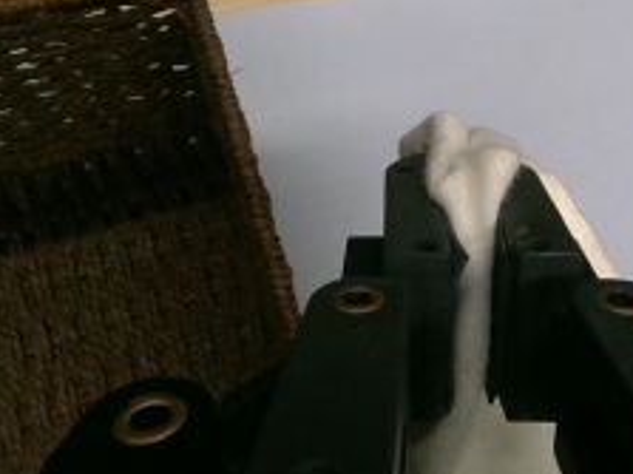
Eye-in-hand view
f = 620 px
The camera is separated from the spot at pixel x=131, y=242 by 29.9 centimeters.
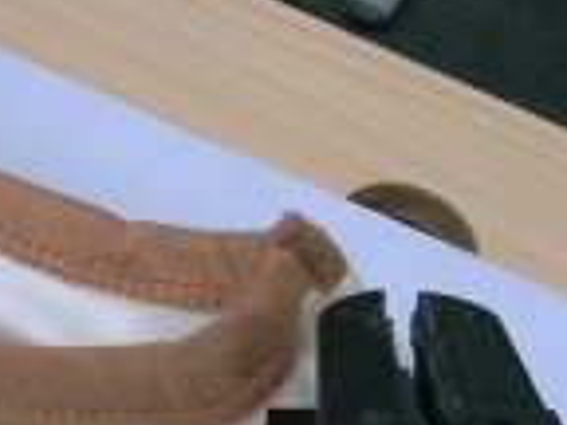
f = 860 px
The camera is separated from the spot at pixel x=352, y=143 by 30.3 centimeters.
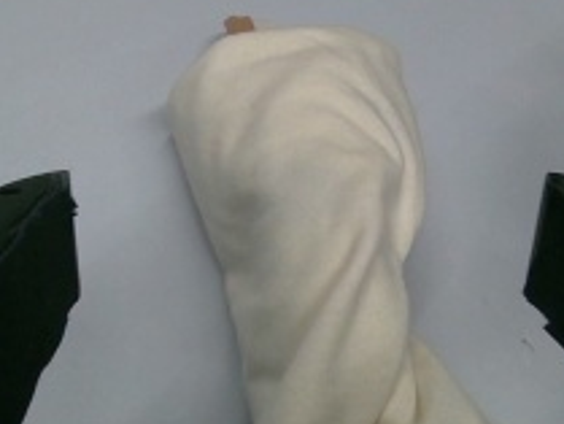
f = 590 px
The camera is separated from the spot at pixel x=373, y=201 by 15.0 centimeters.
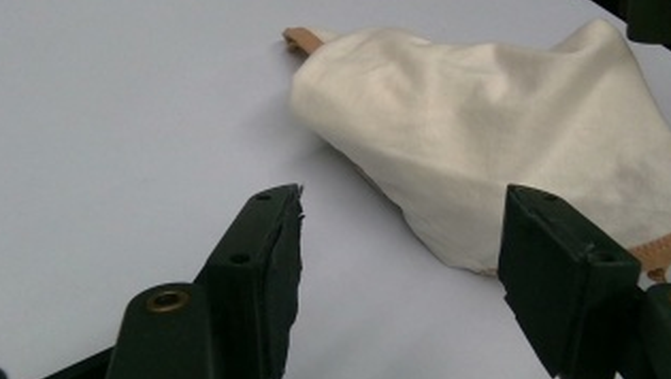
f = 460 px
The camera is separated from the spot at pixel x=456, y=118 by 17.8 centimeters.
